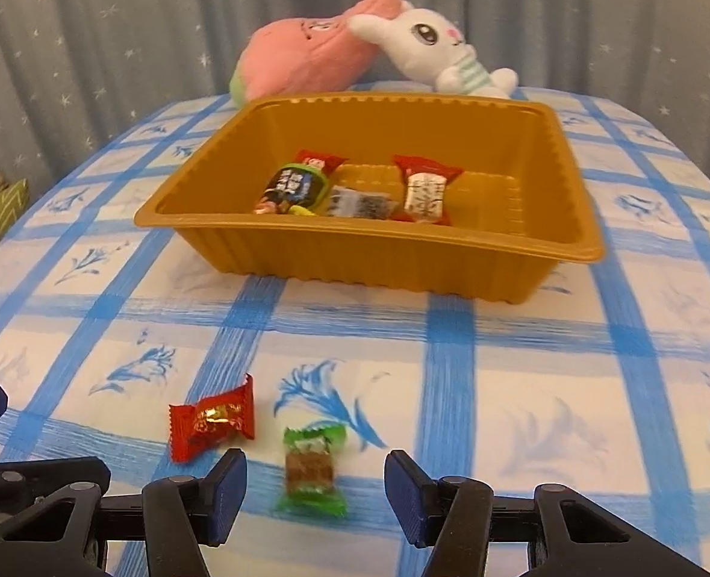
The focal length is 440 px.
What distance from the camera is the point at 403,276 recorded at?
0.879 ft

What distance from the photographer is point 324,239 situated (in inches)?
9.92

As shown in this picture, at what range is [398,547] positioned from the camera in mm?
160

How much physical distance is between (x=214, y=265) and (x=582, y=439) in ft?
0.836

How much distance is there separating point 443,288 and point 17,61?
1108 mm

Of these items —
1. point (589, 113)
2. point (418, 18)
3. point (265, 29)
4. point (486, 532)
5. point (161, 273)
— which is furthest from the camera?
point (589, 113)

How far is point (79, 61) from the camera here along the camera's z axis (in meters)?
0.718

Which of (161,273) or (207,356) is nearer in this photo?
(207,356)

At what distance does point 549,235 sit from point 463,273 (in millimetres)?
69

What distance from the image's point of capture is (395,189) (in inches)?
14.62

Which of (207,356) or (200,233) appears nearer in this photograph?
(207,356)

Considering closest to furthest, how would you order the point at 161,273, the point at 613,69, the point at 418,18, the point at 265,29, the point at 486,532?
the point at 486,532, the point at 161,273, the point at 418,18, the point at 265,29, the point at 613,69

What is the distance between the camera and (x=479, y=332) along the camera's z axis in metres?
0.250

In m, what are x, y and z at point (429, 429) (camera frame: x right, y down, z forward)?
(0.036, 0.066, 0.204)

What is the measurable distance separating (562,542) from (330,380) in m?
0.176

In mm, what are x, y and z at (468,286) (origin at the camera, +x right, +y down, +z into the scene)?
(67, -2, 262)

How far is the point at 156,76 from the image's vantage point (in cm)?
75.6

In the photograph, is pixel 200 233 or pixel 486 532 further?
pixel 200 233

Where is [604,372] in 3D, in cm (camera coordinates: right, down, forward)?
(14.0, 4.2, 22.1)

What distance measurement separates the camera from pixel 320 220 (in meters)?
0.235

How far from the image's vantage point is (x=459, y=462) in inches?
7.44

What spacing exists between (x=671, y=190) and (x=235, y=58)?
2.336 feet

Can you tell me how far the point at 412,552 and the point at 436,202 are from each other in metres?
0.220
